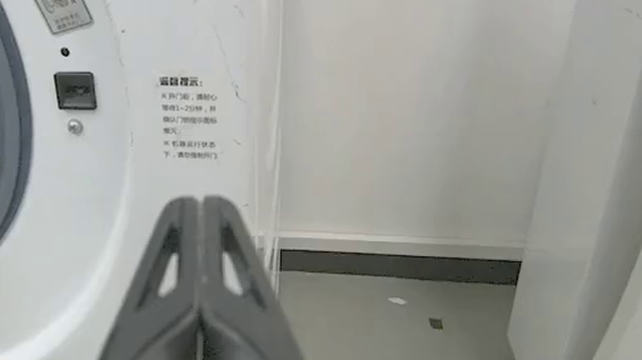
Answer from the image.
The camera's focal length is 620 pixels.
The point at (18, 323) is at a depth of 0.410 m.
Between the point at (222, 99) and the point at (452, 15), the lens is nearest to the point at (222, 99).
In camera coordinates, the point at (344, 174) has a depth of 0.934 m.
The point at (34, 23) sits 0.313 m from the camera.
The 3D distance between the point at (344, 174) and the point at (428, 176) comes to 0.116 m.
The range from the camera to the point at (428, 176) is 0.930 m.
In camera coordinates, the point at (607, 129) has a depth of 0.579 m.
